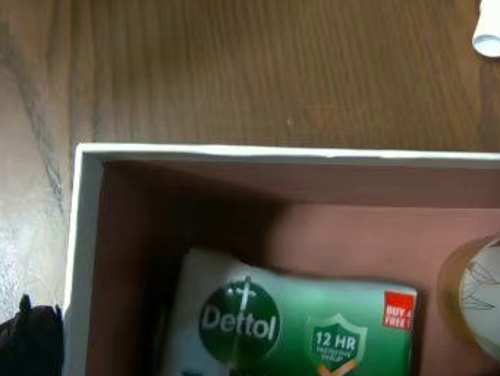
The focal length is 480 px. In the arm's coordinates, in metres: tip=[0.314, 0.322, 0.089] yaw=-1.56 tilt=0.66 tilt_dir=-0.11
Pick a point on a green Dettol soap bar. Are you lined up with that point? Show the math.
Green Dettol soap bar: pixel (289, 353)
Going straight down, the gripper lands at: (274, 322)
Gap right in the image ≈ 0.006 m
Gap up in the image ≈ -0.010 m
Image right, in the arm's axes = (cos(yaw), sin(yaw)) = (cos(-1.56), sin(-1.56)) = (0.011, -1.000)
Image up, in the arm's axes = (-sin(yaw), cos(yaw)) = (1.000, 0.011)
Move = gap right × image right + gap up × image up = 0.006 × (0.011, -1.000) + (-0.010) × (1.000, 0.011) = (-0.010, -0.006) m
Target = tip + move = (0.314, 0.322) + (-0.010, -0.006) = (0.304, 0.316) m
Distance to move = √((-0.010)² + (-0.006)²) = 0.012 m
Lined up (within 0.02 m)? 0.012 < 0.02, so yes
